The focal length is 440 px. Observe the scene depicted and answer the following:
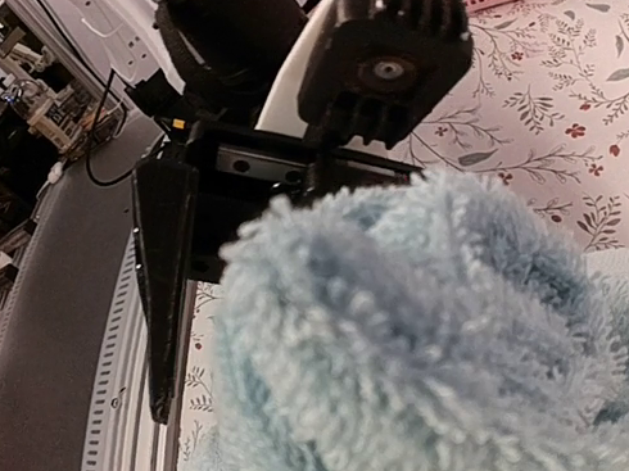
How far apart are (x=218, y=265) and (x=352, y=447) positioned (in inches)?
5.22

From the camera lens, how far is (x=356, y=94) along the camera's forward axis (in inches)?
4.75

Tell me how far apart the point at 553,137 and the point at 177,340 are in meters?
0.329

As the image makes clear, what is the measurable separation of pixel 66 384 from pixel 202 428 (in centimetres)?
24.1

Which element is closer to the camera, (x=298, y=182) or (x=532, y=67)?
(x=298, y=182)

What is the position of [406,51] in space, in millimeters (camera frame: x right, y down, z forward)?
(22, -46, 101)

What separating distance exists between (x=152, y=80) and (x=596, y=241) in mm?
501

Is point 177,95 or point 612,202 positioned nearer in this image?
point 612,202

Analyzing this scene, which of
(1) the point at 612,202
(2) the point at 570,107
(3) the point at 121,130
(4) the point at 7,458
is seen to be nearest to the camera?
(1) the point at 612,202

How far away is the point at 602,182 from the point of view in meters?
0.276

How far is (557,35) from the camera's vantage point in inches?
15.00

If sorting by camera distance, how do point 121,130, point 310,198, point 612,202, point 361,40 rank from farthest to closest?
point 121,130 → point 612,202 → point 310,198 → point 361,40

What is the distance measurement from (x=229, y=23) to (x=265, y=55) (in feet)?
0.077

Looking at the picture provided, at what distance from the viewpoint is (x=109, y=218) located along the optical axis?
0.612 meters

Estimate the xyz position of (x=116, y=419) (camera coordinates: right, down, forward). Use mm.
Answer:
(-199, 181, 381)

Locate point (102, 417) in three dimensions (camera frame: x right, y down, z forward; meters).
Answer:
(-0.222, 0.188, 0.392)

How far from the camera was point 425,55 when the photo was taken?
101mm

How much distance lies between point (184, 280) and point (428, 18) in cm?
9.8

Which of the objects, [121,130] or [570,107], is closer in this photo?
[570,107]

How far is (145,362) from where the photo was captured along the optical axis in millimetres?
405

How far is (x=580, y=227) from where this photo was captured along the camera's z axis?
26.9 cm

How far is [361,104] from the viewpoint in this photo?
0.409 ft

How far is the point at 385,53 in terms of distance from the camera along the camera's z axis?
0.102 metres
